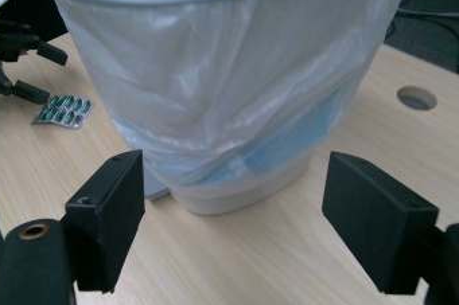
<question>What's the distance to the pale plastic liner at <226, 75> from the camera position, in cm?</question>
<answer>Roughly 15.6 cm.</answer>
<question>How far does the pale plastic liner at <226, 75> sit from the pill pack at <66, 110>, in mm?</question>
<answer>That's roughly 359 mm.</answer>
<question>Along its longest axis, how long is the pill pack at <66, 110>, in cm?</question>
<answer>Best guess, 7.5 cm.</answer>
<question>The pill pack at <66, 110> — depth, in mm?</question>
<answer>439 mm or so.</answer>
